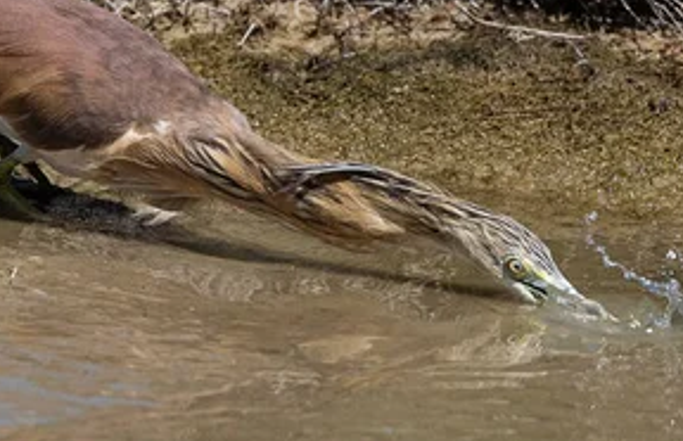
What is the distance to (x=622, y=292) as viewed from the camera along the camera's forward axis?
13.0 meters

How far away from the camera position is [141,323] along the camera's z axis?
11968 millimetres

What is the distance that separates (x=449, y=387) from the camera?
11.1 meters

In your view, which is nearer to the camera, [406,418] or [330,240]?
[406,418]

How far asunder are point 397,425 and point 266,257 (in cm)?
339

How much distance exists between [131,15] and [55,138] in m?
3.41

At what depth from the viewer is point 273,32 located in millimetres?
16966

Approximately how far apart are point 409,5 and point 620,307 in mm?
4444

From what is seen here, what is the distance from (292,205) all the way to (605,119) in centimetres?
229

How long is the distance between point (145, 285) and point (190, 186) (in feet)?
3.63

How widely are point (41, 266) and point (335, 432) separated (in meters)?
2.94

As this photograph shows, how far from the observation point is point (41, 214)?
47.2 feet

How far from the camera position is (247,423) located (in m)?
10.4

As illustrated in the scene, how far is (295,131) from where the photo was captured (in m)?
15.8

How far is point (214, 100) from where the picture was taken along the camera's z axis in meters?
14.0

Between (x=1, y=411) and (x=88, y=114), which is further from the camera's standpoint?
(x=88, y=114)

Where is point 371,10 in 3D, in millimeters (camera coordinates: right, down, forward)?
(112, -794, 17053)

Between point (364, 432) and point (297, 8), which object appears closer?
point (364, 432)

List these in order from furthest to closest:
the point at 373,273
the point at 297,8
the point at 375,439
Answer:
1. the point at 297,8
2. the point at 373,273
3. the point at 375,439

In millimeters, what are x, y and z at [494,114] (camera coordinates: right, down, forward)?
(537, -370, 15829)

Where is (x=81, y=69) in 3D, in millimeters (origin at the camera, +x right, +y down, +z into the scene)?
(-798, -463, 13828)

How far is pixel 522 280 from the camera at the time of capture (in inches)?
505

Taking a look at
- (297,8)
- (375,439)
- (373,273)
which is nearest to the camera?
(375,439)
